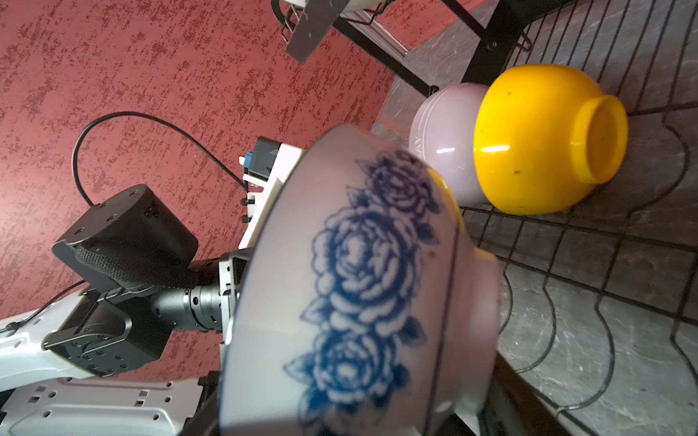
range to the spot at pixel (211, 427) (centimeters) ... 6.2
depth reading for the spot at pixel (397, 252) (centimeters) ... 6.4
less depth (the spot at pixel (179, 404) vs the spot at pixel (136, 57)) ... spot at pixel (179, 404)
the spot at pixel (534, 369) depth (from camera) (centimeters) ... 21.8
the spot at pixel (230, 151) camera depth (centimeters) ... 68.0
